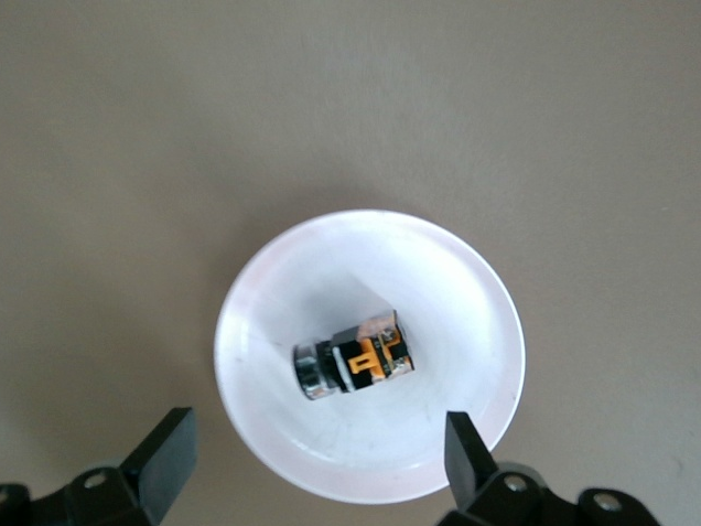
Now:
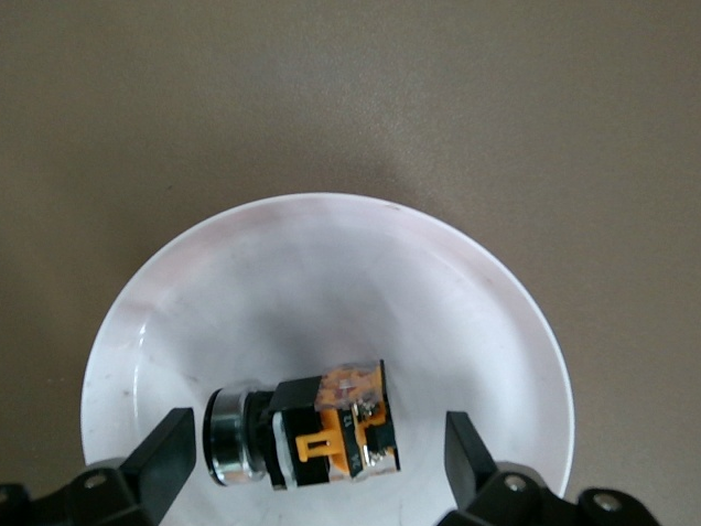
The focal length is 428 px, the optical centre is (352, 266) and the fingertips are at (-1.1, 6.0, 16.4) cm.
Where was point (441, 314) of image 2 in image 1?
[427, 275]
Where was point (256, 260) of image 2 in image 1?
[304, 262]
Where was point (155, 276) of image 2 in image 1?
[247, 283]
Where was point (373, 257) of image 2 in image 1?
[377, 246]
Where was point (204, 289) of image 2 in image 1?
[276, 286]
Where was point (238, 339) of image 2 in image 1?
[301, 313]
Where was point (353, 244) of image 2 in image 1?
[363, 240]
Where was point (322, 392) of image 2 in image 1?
[360, 332]
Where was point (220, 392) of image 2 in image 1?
[298, 346]
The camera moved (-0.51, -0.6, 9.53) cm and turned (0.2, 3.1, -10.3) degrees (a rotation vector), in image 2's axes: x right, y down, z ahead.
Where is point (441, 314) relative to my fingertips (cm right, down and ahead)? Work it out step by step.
In image 1: (427, 275)
Lens distortion: small
Corrected for the turn = (427, 275) rotated by (-0.2, -3.1, 10.3) degrees = (401, 288)
Disparity in x = 401 - 441 = -40 px
Pixels from centre = 401 - 352 = 49 px
Depth = (focal length · move right - pixels from centre · move ahead) / disparity = (428 · (-0.51) - 49 · 9.53) / (-40) = (-218.28 - 466.97) / (-40) = -685.25 / (-40) = 17.1 cm
Right of the camera = (x - centre x) · depth / focal length = (441 - 352) · 17.1 / 428 = 3.6 cm
Down from the camera = (y - centre y) · depth / focal length = (314 - 266) · 17.1 / 428 = 1.9 cm
From the fingertips = (right, down, depth) - fingertips = (3.6, 1.9, 17.1) - (-1.1, 6.0, 16.4) = (4.7, -4.1, 0.7) cm
Would closing now pinch that exact spot? no
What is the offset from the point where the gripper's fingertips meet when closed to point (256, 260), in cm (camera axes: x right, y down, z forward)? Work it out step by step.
In image 1: (304, 262)
Lens distortion: small
Corrected for the turn = (304, 262) rotated by (-0.2, -3.1, 10.3) degrees = (282, 253)
Disparity in x = 282 - 256 = 26 px
Pixels from centre = 282 - 352 = -70 px
Depth = (focal length · move right - pixels from centre · move ahead) / disparity = (428 · (-0.51) - (-70) · 9.53) / 26 = (-218.28 - (-667.1)) / 26 = 448.82 / 26 = 17.3 cm
Right of the camera = (x - centre x) · depth / focal length = (256 - 352) · 17.3 / 428 = -3.9 cm
Down from the camera = (y - centre y) · depth / focal length = (260 - 266) · 17.3 / 428 = -0.2 cm
From the fingertips = (right, down, depth) - fingertips = (-3.9, -0.2, 17.3) - (-1.1, 6.0, 16.4) = (-2.8, -6.2, 0.9) cm
Would closing now pinch that exact spot? no
